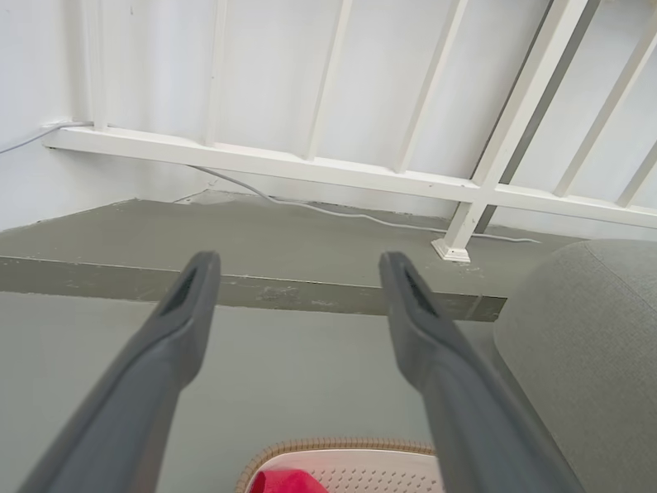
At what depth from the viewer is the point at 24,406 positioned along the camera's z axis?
0.502 meters

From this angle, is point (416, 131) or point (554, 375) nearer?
point (554, 375)

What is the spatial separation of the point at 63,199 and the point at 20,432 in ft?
1.412

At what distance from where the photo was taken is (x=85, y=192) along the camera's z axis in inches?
29.78

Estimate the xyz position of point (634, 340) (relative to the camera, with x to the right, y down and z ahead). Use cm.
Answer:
(35.4, 10.9, 49.8)

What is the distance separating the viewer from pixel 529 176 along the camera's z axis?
44.71 inches

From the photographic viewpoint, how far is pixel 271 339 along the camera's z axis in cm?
72.4

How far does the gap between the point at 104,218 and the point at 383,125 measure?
69.3 centimetres

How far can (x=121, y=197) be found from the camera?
83.5 cm

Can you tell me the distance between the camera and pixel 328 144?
1.030 m

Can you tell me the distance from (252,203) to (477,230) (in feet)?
2.014

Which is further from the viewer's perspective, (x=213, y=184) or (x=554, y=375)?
(x=213, y=184)

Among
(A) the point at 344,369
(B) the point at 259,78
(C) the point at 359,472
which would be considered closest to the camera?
(C) the point at 359,472

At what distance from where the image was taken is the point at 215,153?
72.3cm

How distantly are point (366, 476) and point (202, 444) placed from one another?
0.731ft

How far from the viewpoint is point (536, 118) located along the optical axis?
3.416 ft

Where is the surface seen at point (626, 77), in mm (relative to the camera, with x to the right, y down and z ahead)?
(590, -336, 837)

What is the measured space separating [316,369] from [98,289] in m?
0.408

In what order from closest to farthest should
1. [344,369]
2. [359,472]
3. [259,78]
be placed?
1. [359,472]
2. [344,369]
3. [259,78]

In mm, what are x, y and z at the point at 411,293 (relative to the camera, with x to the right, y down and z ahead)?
(19, 10, 94)

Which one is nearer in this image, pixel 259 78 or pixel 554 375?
pixel 554 375

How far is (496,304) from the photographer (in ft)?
2.954

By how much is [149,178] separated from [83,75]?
0.872 ft
